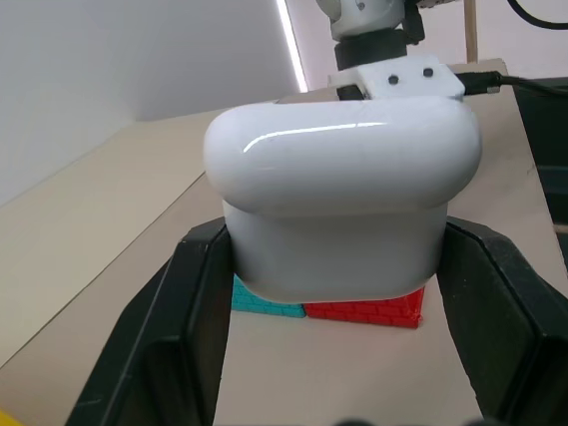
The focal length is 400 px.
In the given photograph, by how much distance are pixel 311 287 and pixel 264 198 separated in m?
0.03

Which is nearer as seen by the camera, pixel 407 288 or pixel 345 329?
pixel 407 288

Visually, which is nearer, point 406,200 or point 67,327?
point 406,200

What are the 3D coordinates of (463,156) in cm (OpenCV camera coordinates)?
(3.2, -1.0, 6.8)

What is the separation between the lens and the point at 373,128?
70mm

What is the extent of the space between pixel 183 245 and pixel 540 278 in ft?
0.22

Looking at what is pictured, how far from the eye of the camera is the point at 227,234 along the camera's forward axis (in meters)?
0.09

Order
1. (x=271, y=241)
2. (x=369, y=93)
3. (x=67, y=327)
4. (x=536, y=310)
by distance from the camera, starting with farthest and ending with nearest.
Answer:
(x=67, y=327), (x=369, y=93), (x=271, y=241), (x=536, y=310)

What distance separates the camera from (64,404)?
24.5 cm

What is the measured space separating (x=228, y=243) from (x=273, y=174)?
0.084 ft

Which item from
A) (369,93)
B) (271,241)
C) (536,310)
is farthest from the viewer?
(369,93)

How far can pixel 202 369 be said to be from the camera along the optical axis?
6.6cm

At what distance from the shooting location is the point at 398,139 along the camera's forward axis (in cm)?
6.9

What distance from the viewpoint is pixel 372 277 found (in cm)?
9.0

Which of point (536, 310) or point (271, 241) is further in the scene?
point (271, 241)

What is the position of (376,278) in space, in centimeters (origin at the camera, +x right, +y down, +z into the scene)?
(2.2, 1.5, 9.0)

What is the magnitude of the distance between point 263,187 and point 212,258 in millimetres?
18

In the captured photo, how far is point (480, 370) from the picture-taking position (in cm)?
7.2

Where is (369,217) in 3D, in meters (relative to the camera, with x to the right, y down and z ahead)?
(0.018, 0.001, 0.082)

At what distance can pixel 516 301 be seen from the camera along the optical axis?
0.203 feet

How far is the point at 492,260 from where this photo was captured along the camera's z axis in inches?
2.74
